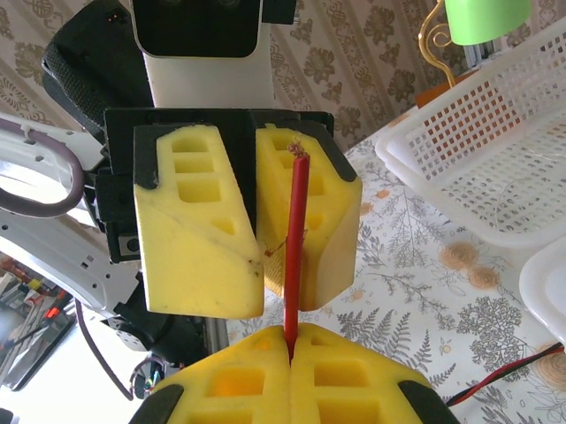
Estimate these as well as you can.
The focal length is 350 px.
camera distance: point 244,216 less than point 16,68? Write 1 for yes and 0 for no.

1

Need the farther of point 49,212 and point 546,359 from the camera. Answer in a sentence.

Given point 49,212 and point 546,359, the farther one from the lens is point 546,359.

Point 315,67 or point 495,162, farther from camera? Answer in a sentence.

Ranking point 315,67 and point 495,162 by depth, the farther comes out as point 315,67.

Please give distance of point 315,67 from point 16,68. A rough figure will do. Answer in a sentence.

Measured point to point, point 315,67 and point 16,68 are 52 cm apart.

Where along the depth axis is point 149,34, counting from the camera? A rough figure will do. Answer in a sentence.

In camera coordinates, point 149,34 has a depth of 12 cm.

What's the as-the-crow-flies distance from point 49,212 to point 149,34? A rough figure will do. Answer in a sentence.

Measured point to point, point 49,212 and point 149,34 are 17 cm apart.

